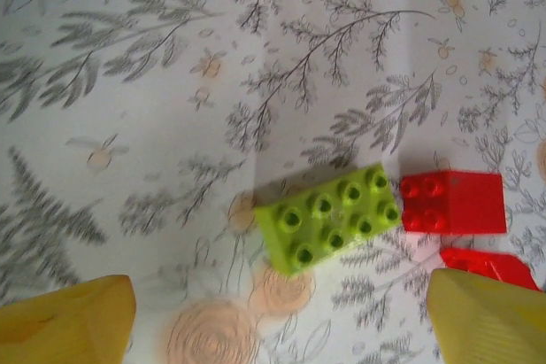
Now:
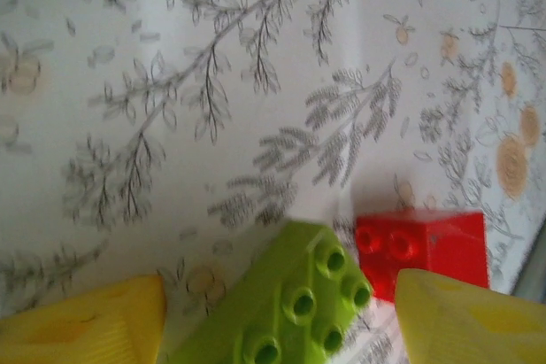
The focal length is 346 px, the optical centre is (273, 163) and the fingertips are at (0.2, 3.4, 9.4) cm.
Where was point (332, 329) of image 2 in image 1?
[365, 220]
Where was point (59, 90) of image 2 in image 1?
[227, 77]
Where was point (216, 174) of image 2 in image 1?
[306, 132]
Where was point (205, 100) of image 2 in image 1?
[302, 87]
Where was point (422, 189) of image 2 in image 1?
[459, 166]
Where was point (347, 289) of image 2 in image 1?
[382, 208]
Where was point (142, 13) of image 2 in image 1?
[269, 38]
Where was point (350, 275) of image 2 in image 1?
[386, 200]
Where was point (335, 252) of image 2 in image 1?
[380, 176]
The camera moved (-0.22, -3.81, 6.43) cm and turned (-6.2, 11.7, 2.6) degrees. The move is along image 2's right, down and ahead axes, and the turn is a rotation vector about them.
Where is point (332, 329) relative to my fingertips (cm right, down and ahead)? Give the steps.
In image 1: (365, 220)
Lens distortion: small
Without the rotation = (365, 220) rotated by (6.2, -11.7, -2.6) degrees = (293, 178)
Shift in y = 178 - 329 = -151 px
Pixels from centre = 178 - 163 = 15 px
Depth = (focal length * move down - pixels from centre * move ahead) / shift = (346 * (-3.81) - 15 * 6.43) / (-151) = (-1318.26 - 96.45) / (-151) = -1414.71 / (-151) = 9.4 cm
Right of the camera = (x - centre x) * depth / focal length = (332 - 273) * 9.4 / 346 = 1.6 cm
Down from the camera = (y - centre y) * depth / focal length = (329 - 163) * 9.4 / 346 = 4.5 cm
From the fingertips = (right, down, depth) - fingertips = (1.6, 4.5, 9.4) - (0.2, 3.4, 9.4) = (1.4, 1.1, 0.0) cm
Would the fingertips close on that exact spot? maybe
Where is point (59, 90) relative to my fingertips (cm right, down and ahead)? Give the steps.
In image 1: (227, 77)
Lens distortion: small
Without the rotation = (227, 77) rotated by (6.2, -11.7, -2.6) degrees = (144, 34)
Shift in x = 144 - 59 = 85 px
Pixels from centre = 144 - 273 = -129 px
Depth = (focal length * move right - pixels from centre * move ahead) / shift = (346 * (-0.22) - (-129) * 6.43) / 85 = (-76.12 - (-829.47)) / 85 = 753.35 / 85 = 8.9 cm
Right of the camera = (x - centre x) * depth / focal length = (59 - 273) * 8.9 / 346 = -5.5 cm
Down from the camera = (y - centre y) * depth / focal length = (90 - 163) * 8.9 / 346 = -1.9 cm
From the fingertips = (right, down, depth) - fingertips = (-5.5, -1.9, 8.9) - (0.2, 3.4, 9.4) = (-5.7, -5.3, -0.5) cm
Would the fingertips close on that exact spot? no
